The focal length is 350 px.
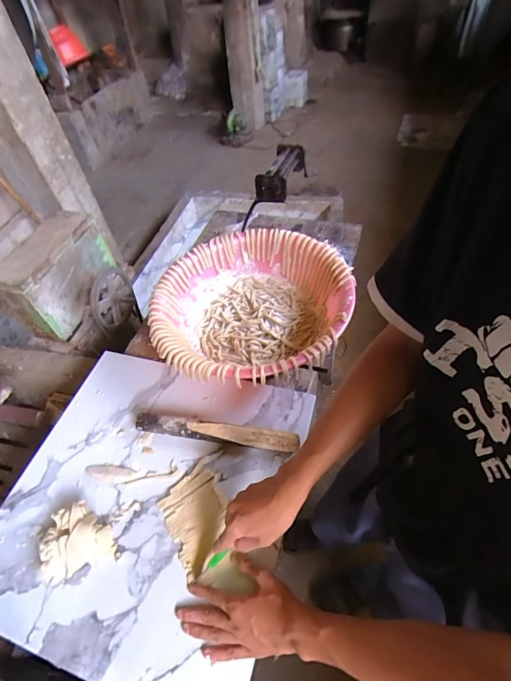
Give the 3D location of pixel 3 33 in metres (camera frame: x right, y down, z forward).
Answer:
(-0.926, -1.129, 1.299)

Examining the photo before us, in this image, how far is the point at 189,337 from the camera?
0.80m

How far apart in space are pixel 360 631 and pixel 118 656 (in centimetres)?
35.1

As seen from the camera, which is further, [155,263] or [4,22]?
[155,263]

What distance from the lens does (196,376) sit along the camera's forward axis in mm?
649

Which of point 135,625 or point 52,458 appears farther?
point 52,458

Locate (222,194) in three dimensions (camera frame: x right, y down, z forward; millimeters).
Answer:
(-229, -1016, 2452)

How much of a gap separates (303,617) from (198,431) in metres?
0.32

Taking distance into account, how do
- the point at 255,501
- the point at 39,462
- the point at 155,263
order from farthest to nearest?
the point at 155,263, the point at 39,462, the point at 255,501

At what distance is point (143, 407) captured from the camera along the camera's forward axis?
724 mm

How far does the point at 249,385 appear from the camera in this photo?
72.3 cm

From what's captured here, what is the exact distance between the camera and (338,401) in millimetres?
451

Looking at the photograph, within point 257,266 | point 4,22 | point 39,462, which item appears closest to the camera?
point 39,462

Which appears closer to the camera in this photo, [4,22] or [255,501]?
[255,501]

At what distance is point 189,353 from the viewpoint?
671 millimetres

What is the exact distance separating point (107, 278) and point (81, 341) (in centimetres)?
22.0

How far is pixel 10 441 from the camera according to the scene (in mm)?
1149

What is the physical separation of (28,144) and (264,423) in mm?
1685

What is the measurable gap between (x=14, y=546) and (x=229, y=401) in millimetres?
435

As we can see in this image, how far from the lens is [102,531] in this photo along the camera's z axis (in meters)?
0.57

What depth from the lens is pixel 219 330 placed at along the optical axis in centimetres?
82.0

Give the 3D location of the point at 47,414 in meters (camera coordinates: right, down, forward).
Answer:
(-0.679, 0.241, 1.152)

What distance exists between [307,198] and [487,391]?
2.21 metres
